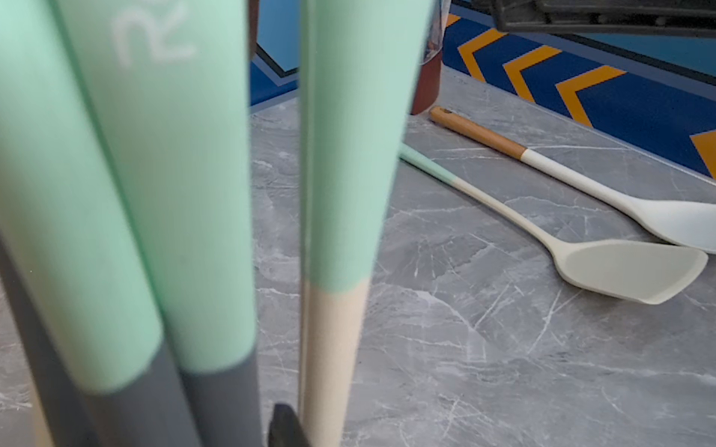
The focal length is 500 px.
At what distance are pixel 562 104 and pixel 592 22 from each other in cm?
69.4

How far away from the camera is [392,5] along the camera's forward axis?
4.4 cm

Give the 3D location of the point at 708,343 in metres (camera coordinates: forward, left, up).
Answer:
(0.489, -0.257, -0.079)

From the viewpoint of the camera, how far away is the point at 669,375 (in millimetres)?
460

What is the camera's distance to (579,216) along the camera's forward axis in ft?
1.94

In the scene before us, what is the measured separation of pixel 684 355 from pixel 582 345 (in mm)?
71

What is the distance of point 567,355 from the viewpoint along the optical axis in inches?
17.90

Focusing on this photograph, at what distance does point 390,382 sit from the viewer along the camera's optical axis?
40.8cm

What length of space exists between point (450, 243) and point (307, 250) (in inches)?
18.86

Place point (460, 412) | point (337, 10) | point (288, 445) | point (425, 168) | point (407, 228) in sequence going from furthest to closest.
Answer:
point (425, 168)
point (407, 228)
point (460, 412)
point (288, 445)
point (337, 10)

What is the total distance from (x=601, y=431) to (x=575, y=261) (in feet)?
0.53

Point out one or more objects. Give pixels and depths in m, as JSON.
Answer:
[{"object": "grey-necked spatula", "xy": [144, 445], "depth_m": 0.051}]

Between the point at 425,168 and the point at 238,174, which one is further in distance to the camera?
the point at 425,168

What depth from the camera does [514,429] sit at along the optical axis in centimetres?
40.1

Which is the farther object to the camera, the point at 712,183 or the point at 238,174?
the point at 712,183

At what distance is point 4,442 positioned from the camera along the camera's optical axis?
31.4cm

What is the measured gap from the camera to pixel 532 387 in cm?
42.8

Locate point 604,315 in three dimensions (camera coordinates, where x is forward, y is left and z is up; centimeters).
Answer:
(49.3, -19.0, -6.5)
